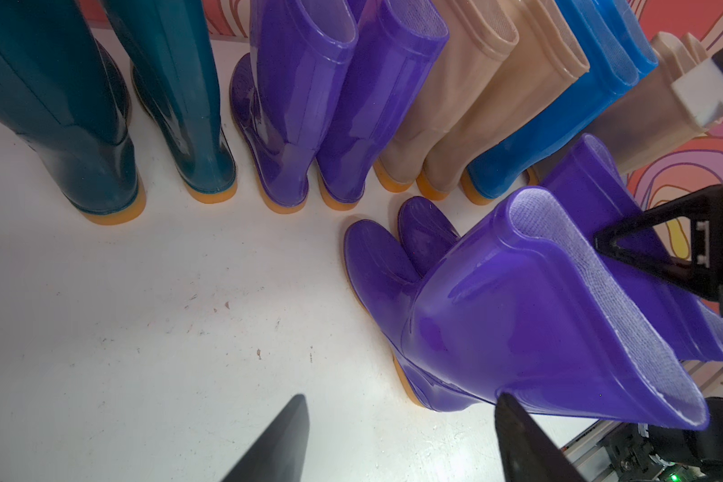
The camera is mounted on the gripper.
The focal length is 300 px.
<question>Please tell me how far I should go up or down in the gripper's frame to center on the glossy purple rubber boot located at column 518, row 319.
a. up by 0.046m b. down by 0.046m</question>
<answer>b. down by 0.046m</answer>
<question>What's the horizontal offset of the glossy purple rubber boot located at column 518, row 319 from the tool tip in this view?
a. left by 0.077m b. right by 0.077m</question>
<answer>b. right by 0.077m</answer>
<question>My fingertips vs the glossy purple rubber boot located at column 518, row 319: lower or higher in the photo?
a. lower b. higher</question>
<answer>a. lower</answer>
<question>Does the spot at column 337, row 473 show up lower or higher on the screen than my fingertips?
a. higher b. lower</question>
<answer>b. lower</answer>
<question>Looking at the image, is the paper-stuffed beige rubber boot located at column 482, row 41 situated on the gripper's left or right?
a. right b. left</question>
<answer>a. right</answer>
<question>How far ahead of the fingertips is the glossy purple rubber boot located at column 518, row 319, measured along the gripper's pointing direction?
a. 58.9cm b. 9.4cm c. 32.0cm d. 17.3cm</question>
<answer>b. 9.4cm</answer>
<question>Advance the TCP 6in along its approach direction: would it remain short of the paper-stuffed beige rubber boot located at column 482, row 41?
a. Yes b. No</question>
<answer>a. Yes</answer>
